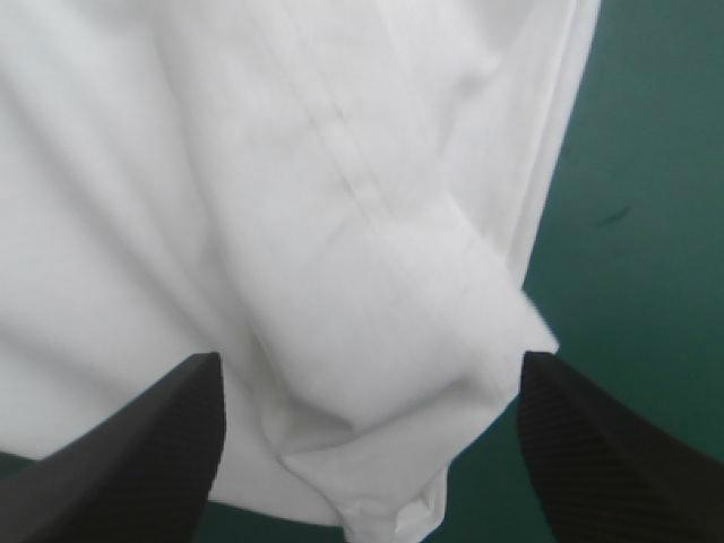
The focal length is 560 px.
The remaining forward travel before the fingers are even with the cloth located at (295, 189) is 1.0 cm.
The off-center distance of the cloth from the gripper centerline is 1.5 cm left.
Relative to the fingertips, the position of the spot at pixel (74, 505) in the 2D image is lower.
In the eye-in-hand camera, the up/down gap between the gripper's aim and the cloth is 4.3 cm up.
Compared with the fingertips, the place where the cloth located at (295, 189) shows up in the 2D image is higher.
